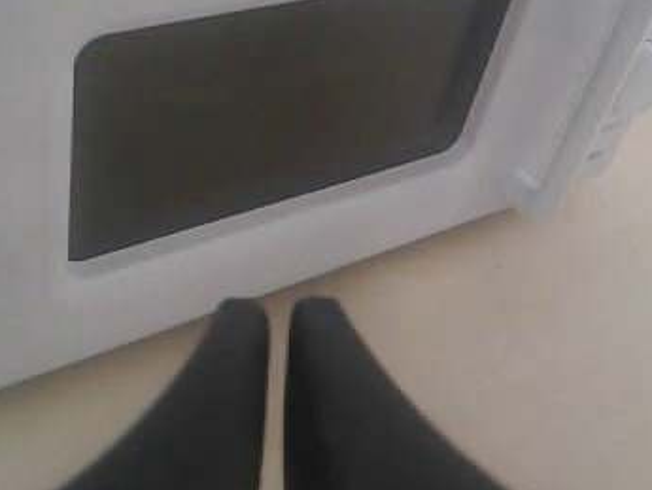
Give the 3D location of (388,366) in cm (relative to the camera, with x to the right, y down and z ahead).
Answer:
(3.3, 6.3, 50.0)

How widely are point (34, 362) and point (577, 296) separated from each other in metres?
0.31

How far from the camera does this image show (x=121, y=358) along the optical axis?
18.57 inches

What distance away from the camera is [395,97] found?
445mm

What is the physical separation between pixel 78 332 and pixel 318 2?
0.19 m

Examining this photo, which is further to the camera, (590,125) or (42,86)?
(590,125)

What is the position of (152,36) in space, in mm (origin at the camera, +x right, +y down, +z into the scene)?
(-64, -76, 332)

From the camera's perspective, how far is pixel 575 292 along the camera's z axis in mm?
566

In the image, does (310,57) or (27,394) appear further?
(27,394)

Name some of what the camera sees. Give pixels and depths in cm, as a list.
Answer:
- door [257,99]: 39.3 cm

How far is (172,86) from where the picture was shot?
35.8cm

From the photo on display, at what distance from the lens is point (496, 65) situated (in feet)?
1.52

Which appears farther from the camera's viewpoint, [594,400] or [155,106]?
[594,400]

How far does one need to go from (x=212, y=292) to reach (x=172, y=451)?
0.39 meters

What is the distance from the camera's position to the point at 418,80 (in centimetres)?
44.6

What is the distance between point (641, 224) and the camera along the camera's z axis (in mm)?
623

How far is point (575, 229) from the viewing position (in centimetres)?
60.6
